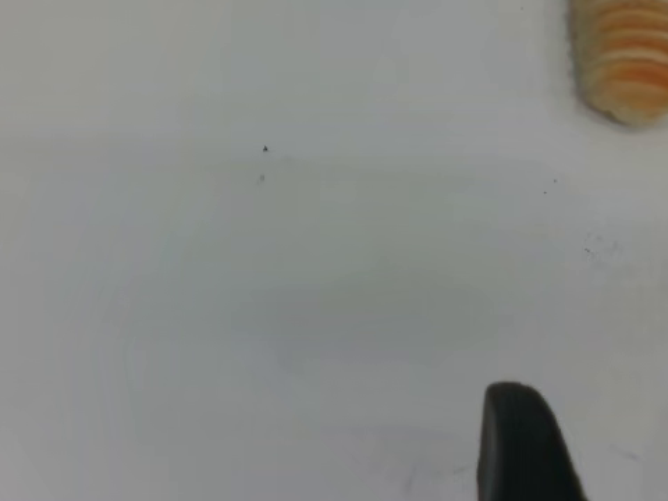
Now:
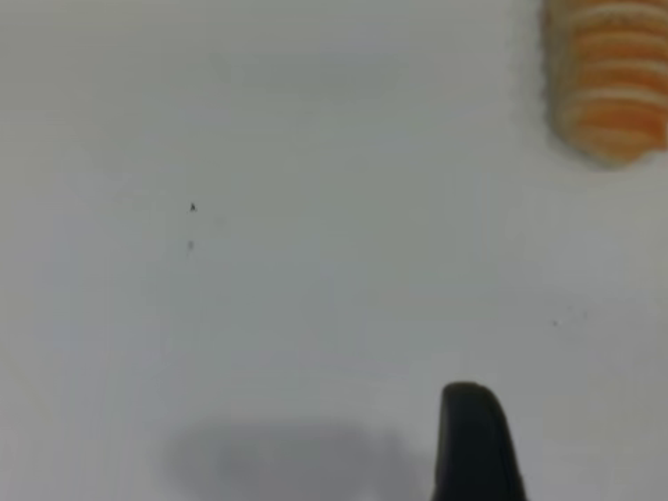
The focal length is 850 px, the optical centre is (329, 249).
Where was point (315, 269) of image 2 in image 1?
[370, 201]
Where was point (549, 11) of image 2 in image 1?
[573, 10]
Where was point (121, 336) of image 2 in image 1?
[195, 248]
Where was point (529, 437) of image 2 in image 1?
[568, 346]
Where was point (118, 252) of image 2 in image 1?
[196, 182]
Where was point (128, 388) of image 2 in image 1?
[198, 291]
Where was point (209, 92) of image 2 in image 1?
[281, 64]
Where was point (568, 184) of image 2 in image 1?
[595, 142]
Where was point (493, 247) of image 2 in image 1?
[530, 189]
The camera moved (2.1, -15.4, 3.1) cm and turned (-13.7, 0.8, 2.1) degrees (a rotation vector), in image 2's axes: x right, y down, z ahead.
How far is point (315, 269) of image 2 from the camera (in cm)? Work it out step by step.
Same point in image 1: (370, 201)
Lens distortion: small
With the camera's turn undone = (370, 201) rotated by (13.7, -0.8, -2.1) degrees = (354, -11)
Shift in y = -11 - 269 = -280 px
Pixels from centre = -11 - 249 = -260 px
Depth = (focal length * move down - pixels from centre * move ahead) / shift = (850 * (-15.4) - (-260) * 3.1) / (-280) = (-13090 - (-806)) / (-280) = -12284 / (-280) = 43.9 cm
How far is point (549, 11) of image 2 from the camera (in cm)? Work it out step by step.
Same point in image 1: (573, 10)
Lens distortion: small
With the camera's turn undone = (573, 10) rotated by (13.7, -0.8, -2.1) degrees = (572, -238)
Shift in y = -238 - 11 = -249 px
Pixels from centre = -238 - 249 = -487 px
Depth = (focal length * move down - pixels from centre * move ahead) / shift = (850 * (-15.4) - (-487) * 3.1) / (-249) = (-13090 - (-1509.7)) / (-249) = -11580.3 / (-249) = 46.5 cm
